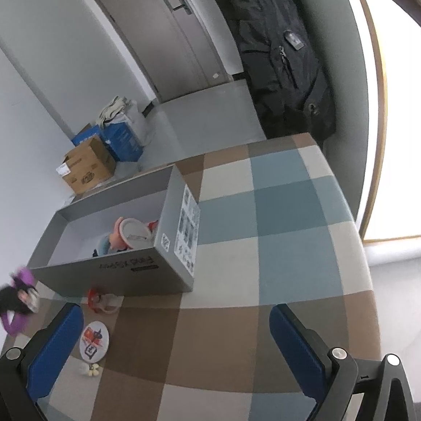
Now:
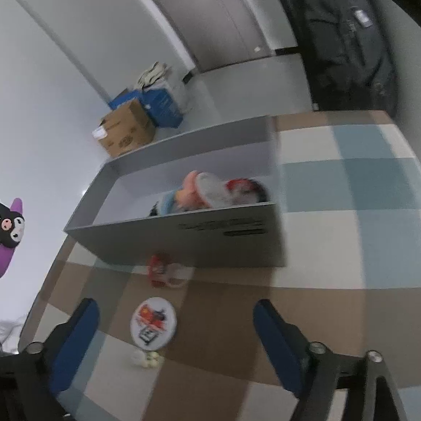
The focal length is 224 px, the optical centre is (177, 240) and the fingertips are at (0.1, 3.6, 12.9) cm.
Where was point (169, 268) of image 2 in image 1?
[104, 298]
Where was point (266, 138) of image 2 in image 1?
[167, 187]
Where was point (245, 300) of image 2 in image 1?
[160, 320]
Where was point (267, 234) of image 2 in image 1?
[160, 268]
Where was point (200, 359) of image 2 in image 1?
[127, 367]
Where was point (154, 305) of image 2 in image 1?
[94, 328]
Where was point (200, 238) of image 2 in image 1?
[124, 273]
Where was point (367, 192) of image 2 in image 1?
[272, 218]
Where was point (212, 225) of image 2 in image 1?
[120, 264]
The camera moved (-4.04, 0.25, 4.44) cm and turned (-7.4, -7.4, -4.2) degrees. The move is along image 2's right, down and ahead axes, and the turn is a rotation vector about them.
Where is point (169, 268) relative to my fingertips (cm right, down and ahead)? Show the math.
Same point in image 1: (104, 298)
Lens distortion: too large to triangulate
Depth by eye ≈ 18.7 cm
Right of the camera = (x − centre x) × depth / focal length = (169 − 177) × 18.7 / 224 = -0.7 cm
Down from the camera = (y − centre y) × depth / focal length = (268 − 240) × 18.7 / 224 = 2.3 cm
From the fingertips = (right, down, depth) − fingertips = (-0.7, 2.3, 18.7) − (0.1, 3.6, 12.9) = (-0.8, -1.3, 5.8) cm
Between the fingers? no
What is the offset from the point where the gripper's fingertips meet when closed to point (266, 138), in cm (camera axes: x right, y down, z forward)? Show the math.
Same point in image 1: (167, 187)
Lens distortion: too large to triangulate
Depth by eye ≈ 15.9 cm
Right of the camera ≈ 7.2 cm
Down from the camera ≈ -8.3 cm
From the fingertips = (right, down, depth) − fingertips = (7.2, -8.3, 15.9) − (0.1, 3.6, 12.9) = (7.1, -11.9, 3.0) cm
Between the fingers? no
